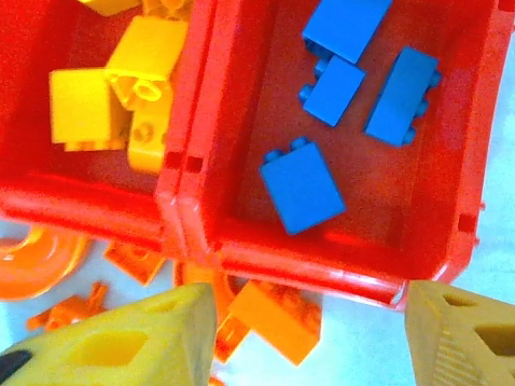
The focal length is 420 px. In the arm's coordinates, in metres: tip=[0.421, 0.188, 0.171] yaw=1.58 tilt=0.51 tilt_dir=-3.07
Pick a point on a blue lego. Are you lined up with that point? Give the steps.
Blue lego: at (306, 198)
Where the gripper would land: (317, 227)
Gap right in the picture ≈ -0.005 m
Gap up in the picture ≈ 0.014 m
Picture right, in the arm's axes = (cos(yaw), sin(yaw)) = (cos(1.58), sin(1.58)) = (-0.009, 1.000)
Picture up, in the arm's axes = (-sin(yaw), cos(yaw)) = (-1.000, -0.009)
Move = gap right × picture right + gap up × picture up = -0.005 × (-0.009, 1.000) + 0.014 × (-1.000, -0.009) = (-0.014, -0.005) m
Target = tip + move = (0.421, 0.188) + (-0.014, -0.005) = (0.407, 0.183) m
Length of the move = √((-0.014)² + (-0.005)²) = 0.015 m
Lined up (within 0.02 m)? 0.015 < 0.02, so yes
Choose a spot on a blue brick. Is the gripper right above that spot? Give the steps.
Blue brick: at (400, 104)
Where the gripper would land: (317, 227)
Gap right in the picture ≈ 0.043 m
Gap up in the picture ≈ 0.062 m
Picture right, in the arm's axes = (cos(yaw), sin(yaw)) = (cos(1.58), sin(1.58)) = (-0.009, 1.000)
Picture up, in the arm's axes = (-sin(yaw), cos(yaw)) = (-1.000, -0.009)
Move = gap right × picture right + gap up × picture up = 0.043 × (-0.009, 1.000) + 0.062 × (-1.000, -0.009) = (-0.062, 0.042) m
Target = tip + move = (0.421, 0.188) + (-0.062, 0.042) = (0.359, 0.230) m
Length of the move = √((-0.062)² + 0.042²) = 0.075 m
Lined up (within 0.02 m)? 0.075 ≥ 0.02, so no
